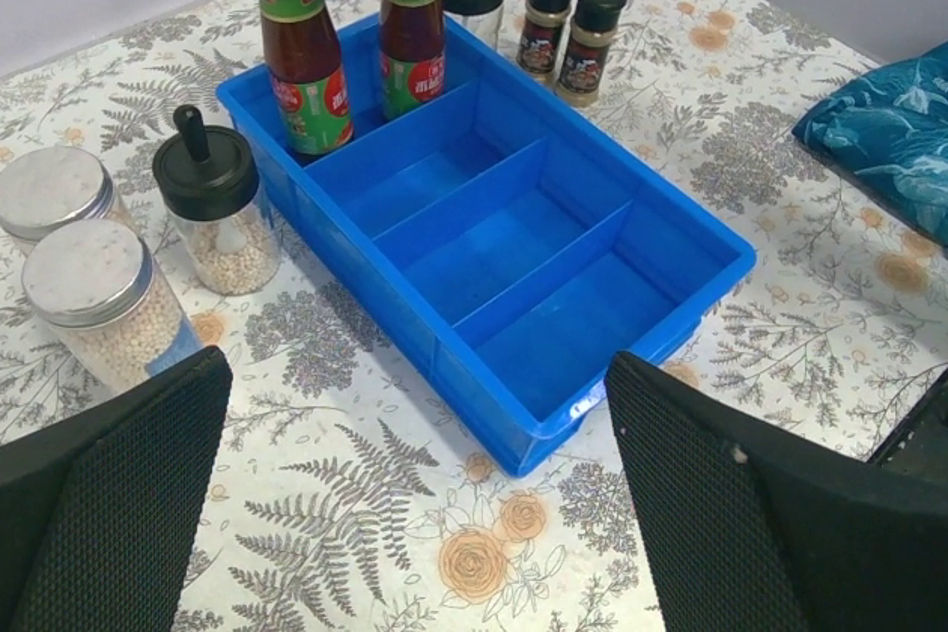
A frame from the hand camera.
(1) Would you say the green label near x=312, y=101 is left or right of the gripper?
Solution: left
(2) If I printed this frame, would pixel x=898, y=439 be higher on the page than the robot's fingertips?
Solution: no
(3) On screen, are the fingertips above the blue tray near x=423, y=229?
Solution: no
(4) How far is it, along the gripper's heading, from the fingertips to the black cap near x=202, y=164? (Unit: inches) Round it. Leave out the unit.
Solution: 9
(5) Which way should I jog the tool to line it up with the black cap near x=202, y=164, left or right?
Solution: left
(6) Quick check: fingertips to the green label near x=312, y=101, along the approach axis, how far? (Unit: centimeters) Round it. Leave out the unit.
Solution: 31
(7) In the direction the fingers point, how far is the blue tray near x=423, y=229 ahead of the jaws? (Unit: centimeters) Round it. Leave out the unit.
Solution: 24
